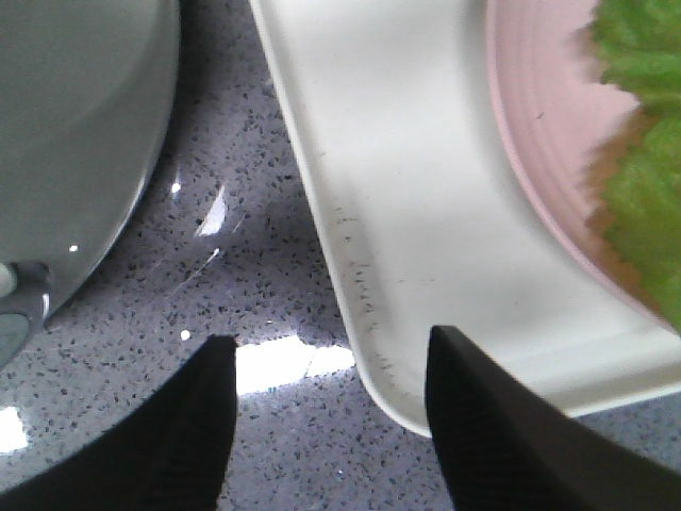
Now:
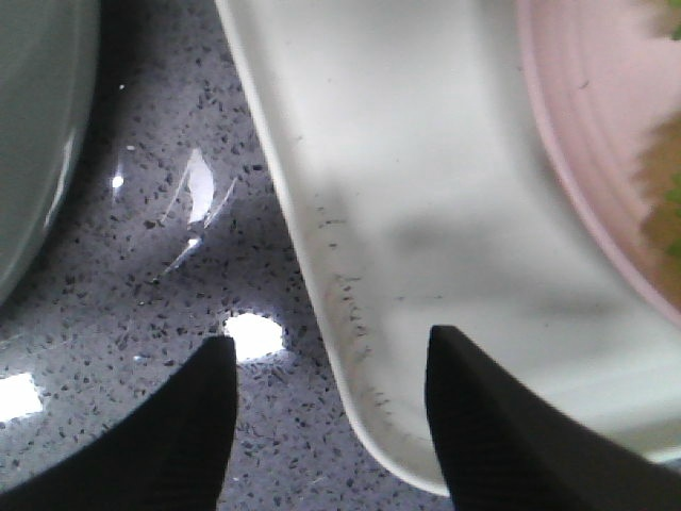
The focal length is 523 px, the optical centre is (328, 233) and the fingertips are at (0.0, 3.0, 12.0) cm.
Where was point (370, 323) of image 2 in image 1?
[377, 301]
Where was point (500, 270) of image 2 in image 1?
[479, 258]
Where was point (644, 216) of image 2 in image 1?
[587, 214]
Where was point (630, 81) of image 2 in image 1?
[574, 114]
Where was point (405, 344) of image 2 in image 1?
[406, 319]
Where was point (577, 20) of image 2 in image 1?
[533, 68]
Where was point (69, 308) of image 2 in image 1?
[130, 290]
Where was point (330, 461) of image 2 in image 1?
[342, 419]
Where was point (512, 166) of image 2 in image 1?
[487, 175]
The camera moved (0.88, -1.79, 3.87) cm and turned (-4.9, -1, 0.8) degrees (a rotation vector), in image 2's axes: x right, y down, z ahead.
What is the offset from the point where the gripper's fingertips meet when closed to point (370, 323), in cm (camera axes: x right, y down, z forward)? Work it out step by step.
Same point in image 1: (377, 301)
Lens distortion: small
Corrected for the turn = (377, 301) rotated by (4.9, 1, -0.8) degrees = (386, 255)
Shift in y = 255 - 323 = -68 px
Pixels from centre = 255 - 233 = 22 px
Depth = (focal length * move down - pixels from centre * move ahead) / shift = (523 * (-1.79) - 22 * 3.87) / (-68) = (-936.17 - 85.14) / (-68) = -1021.31 / (-68) = 15.0 cm
Right of the camera = (x - centre x) * depth / focal length = (370 - 328) * 15.0 / 523 = 1.2 cm
Down from the camera = (y - centre y) * depth / focal length = (323 - 233) * 15.0 / 523 = 2.6 cm
Offset = (right, down, depth) - fingertips = (1.2, 2.6, 15.0) - (0.0, 3.0, 12.0) = (1.2, -0.4, 3.0) cm
Would closing now pinch that exact spot? no
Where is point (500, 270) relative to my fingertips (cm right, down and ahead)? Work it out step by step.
Same point in image 1: (479, 258)
Lens distortion: small
Corrected for the turn = (479, 258) rotated by (4.9, 1, -0.8) degrees = (489, 211)
Shift in y = 211 - 270 = -59 px
Pixels from centre = 211 - 233 = -22 px
Depth = (focal length * move down - pixels from centre * move ahead) / shift = (523 * (-1.79) - (-22) * 3.87) / (-59) = (-936.17 - (-85.14)) / (-59) = -851.03 / (-59) = 14.4 cm
Right of the camera = (x - centre x) * depth / focal length = (500 - 328) * 14.4 / 523 = 4.7 cm
Down from the camera = (y - centre y) * depth / focal length = (270 - 233) * 14.4 / 523 = 1.0 cm
Offset = (right, down, depth) - fingertips = (4.7, 1.0, 14.4) - (0.0, 3.0, 12.0) = (4.7, -2.0, 2.4) cm
Would closing now pinch that exact spot? no
